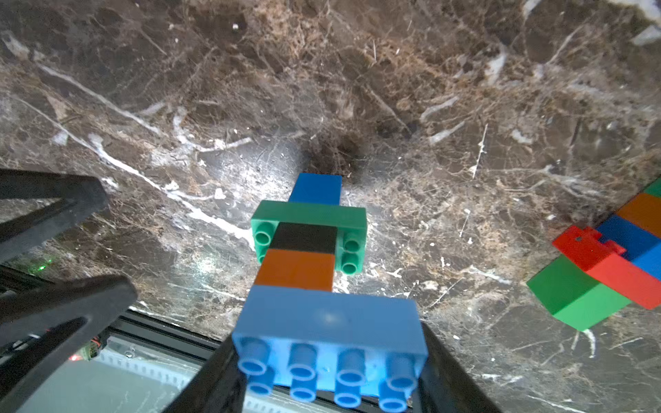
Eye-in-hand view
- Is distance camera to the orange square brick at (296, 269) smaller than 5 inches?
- yep
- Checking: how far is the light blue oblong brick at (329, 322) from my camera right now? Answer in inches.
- 3.2 inches
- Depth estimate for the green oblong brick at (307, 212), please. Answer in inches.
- 5.2 inches
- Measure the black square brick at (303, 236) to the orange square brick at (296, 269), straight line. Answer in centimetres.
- 2.0 centimetres
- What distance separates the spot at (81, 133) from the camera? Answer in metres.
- 0.176 metres
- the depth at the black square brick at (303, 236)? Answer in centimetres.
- 11.7 centimetres
